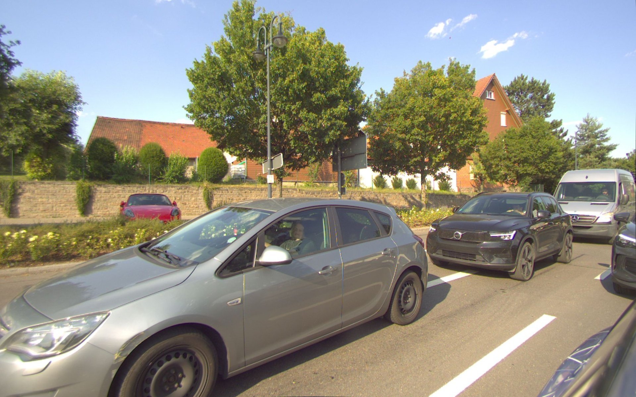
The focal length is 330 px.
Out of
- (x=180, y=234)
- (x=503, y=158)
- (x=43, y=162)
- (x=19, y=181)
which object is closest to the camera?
(x=180, y=234)

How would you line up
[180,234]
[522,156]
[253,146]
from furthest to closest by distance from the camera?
[522,156] → [253,146] → [180,234]

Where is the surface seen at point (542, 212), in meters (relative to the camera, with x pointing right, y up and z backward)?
(4.51, -0.35, -6.48)

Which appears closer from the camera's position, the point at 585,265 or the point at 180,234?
the point at 180,234

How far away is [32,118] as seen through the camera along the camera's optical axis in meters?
16.4

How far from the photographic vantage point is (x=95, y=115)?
39.3 metres

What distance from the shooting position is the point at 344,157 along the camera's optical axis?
15.3 meters

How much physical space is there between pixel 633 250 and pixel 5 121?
23831 millimetres

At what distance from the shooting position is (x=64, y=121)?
19497 millimetres

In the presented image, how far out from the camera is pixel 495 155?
2444 centimetres

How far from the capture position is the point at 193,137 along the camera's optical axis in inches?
1612

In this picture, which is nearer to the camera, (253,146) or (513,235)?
(513,235)

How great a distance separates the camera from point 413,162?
59.1ft

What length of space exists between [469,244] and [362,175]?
2438cm

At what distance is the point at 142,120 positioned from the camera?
4130 cm

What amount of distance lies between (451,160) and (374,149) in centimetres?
541

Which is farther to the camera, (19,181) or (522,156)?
(522,156)

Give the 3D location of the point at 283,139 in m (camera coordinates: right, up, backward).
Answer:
(-1.46, 2.57, -15.77)

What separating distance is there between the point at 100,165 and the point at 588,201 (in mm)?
23933

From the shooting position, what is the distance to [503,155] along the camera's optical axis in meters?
23.5

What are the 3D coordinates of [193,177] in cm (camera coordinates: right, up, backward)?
(-844, 114, -2314)

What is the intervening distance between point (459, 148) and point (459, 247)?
560 inches

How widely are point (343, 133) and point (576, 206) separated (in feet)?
28.0
